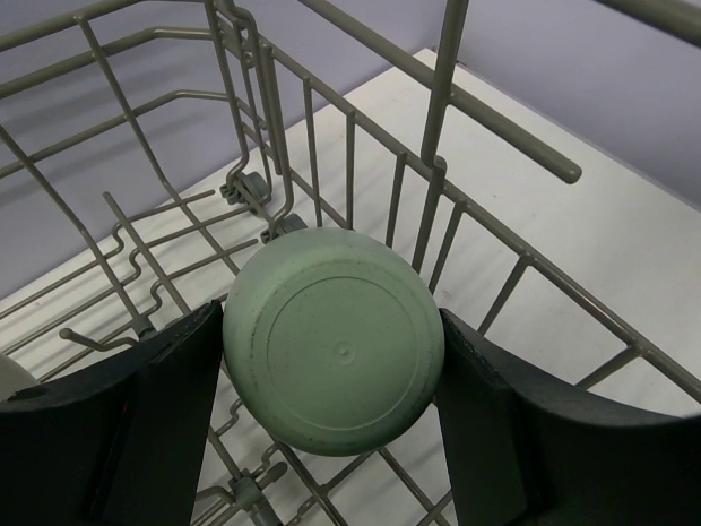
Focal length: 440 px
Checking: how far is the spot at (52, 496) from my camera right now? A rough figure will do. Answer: 65 mm.
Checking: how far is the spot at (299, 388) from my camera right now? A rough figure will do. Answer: 105 mm.
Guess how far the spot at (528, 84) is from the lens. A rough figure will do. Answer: 456 mm.
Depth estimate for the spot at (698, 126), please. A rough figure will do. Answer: 365 mm.
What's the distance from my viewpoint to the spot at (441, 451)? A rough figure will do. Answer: 258 mm.
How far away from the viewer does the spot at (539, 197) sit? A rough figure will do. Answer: 365 mm.
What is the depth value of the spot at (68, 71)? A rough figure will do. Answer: 229 mm.
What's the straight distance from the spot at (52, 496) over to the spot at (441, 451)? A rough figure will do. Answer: 230 mm.
